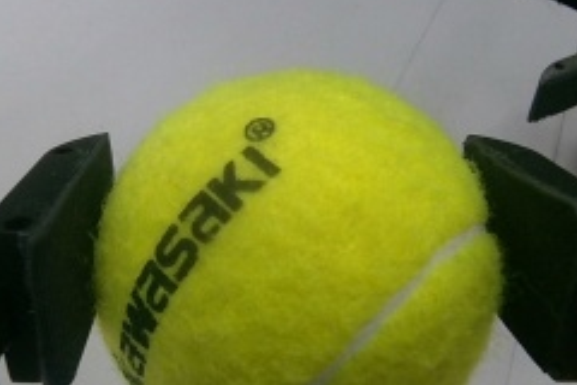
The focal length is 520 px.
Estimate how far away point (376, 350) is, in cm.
7.1
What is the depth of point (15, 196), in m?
0.086
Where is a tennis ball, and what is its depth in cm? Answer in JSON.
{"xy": [299, 258], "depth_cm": 7.0}
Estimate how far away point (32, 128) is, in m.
0.221
